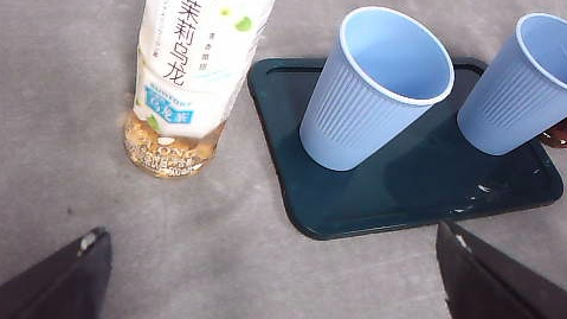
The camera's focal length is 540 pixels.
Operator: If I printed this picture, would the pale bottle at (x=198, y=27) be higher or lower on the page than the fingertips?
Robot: In the picture, the pale bottle at (x=198, y=27) appears higher than the fingertips.
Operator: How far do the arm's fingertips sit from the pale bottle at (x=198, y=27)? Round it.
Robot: The pale bottle at (x=198, y=27) is 15 cm away.
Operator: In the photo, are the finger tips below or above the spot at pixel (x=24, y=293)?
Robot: In the photo, the finger tips are above the spot at pixel (x=24, y=293).
